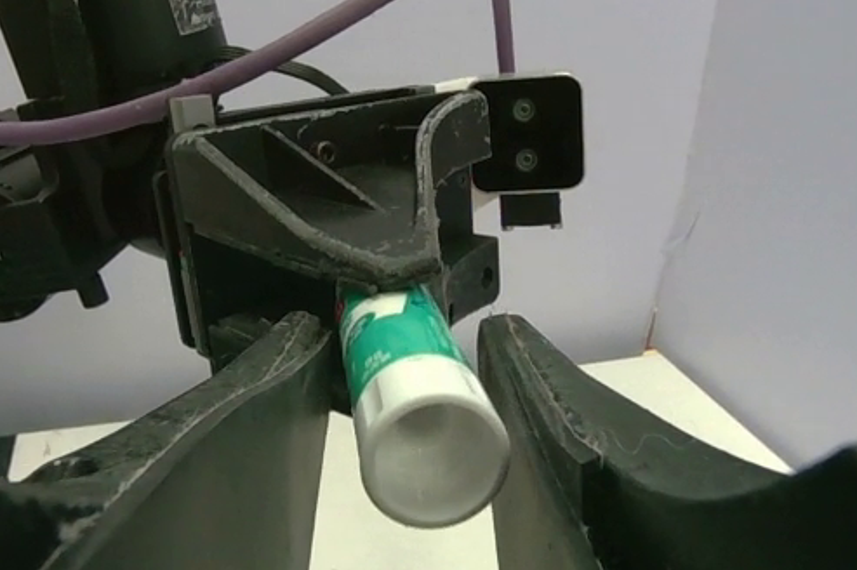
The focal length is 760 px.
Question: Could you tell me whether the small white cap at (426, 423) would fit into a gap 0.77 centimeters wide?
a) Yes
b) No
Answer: b)

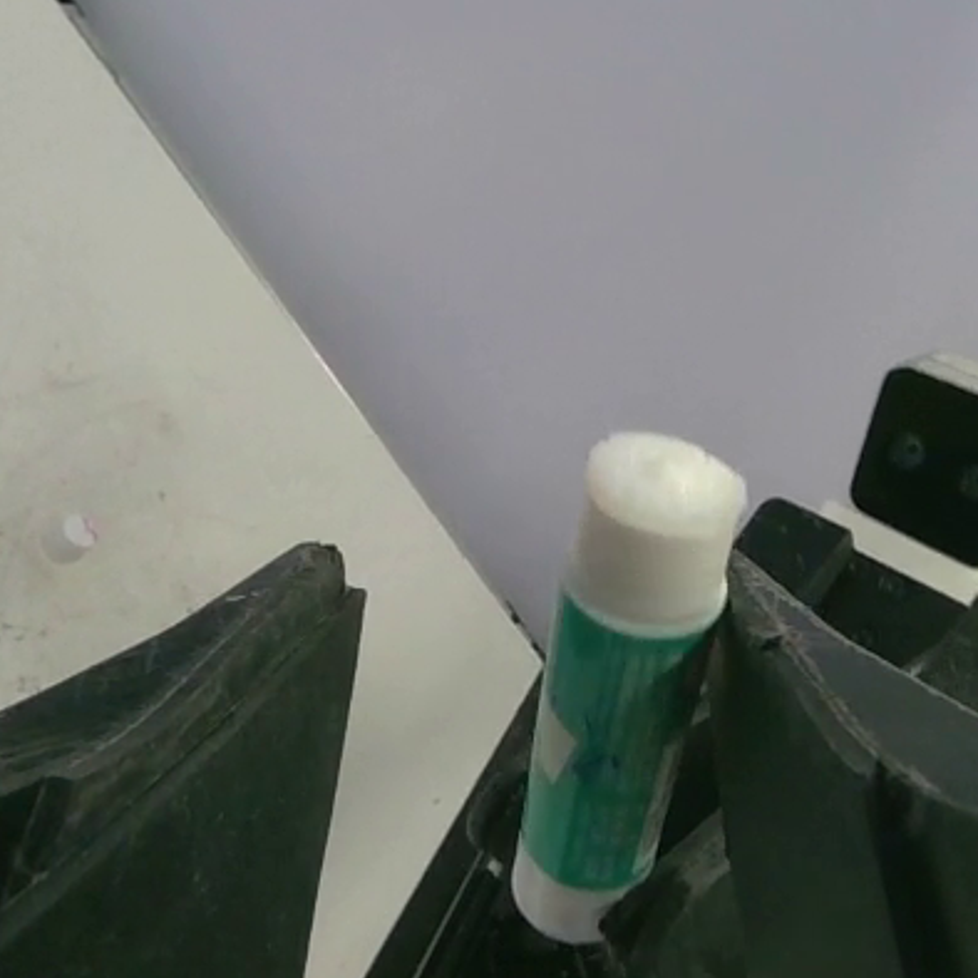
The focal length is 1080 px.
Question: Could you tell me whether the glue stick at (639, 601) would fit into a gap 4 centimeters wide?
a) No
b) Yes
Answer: b)

